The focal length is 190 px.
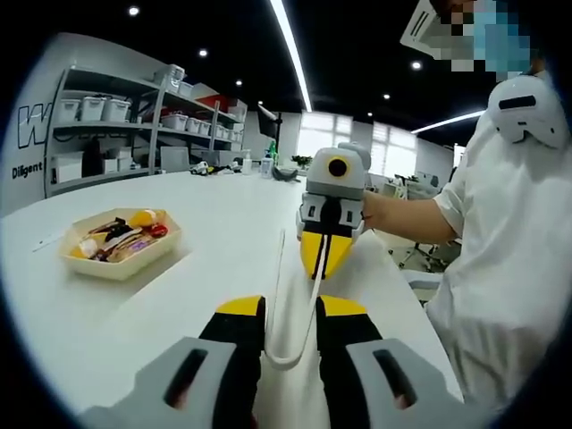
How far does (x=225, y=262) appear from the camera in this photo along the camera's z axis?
22.9 centimetres

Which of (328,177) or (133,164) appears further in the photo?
(133,164)

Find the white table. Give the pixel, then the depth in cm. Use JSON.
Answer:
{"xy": [210, 229], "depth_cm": 32.1}

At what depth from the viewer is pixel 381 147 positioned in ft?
16.439

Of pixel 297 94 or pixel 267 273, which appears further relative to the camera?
pixel 297 94

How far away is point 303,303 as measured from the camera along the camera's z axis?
17.5 centimetres

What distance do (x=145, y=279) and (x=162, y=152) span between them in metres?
2.535

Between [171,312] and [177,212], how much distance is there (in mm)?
311

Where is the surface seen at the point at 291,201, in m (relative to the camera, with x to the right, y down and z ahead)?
(0.006, -0.042, 0.638)

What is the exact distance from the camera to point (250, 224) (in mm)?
374

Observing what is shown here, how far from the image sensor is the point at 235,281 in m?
0.195

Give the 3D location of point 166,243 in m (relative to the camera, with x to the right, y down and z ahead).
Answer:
(-0.156, 0.037, 0.200)

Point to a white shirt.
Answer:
(509, 251)

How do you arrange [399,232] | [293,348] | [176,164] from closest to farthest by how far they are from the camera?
[293,348]
[399,232]
[176,164]

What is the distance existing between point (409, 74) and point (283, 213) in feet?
12.313

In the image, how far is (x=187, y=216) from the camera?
36.5 cm

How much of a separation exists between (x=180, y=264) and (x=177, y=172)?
1.213 meters

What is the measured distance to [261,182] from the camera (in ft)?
3.327

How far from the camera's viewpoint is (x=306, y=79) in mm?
3325
